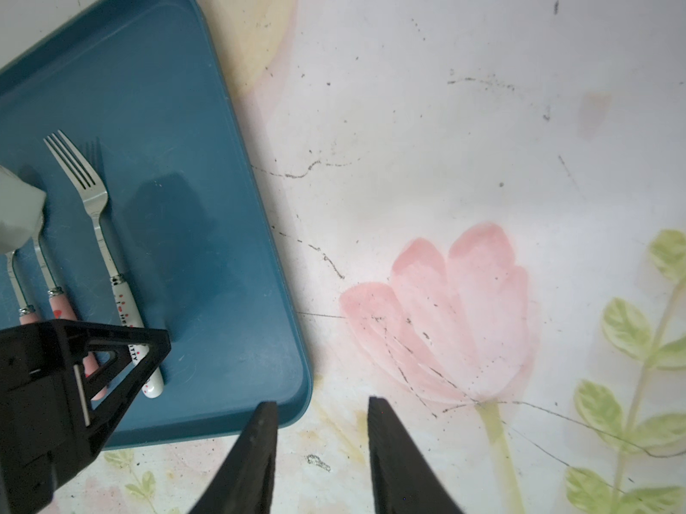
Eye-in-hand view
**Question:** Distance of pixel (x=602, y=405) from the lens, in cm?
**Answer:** Around 16.8 centimeters

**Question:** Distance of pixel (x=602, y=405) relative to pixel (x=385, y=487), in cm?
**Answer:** Around 15.6 centimeters

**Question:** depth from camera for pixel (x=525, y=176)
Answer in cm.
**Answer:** Around 15.4 centimeters

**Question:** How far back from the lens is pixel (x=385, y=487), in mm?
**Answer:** Around 79 millimeters

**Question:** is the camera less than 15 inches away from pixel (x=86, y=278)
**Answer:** Yes

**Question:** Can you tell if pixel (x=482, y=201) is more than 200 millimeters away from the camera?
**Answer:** No

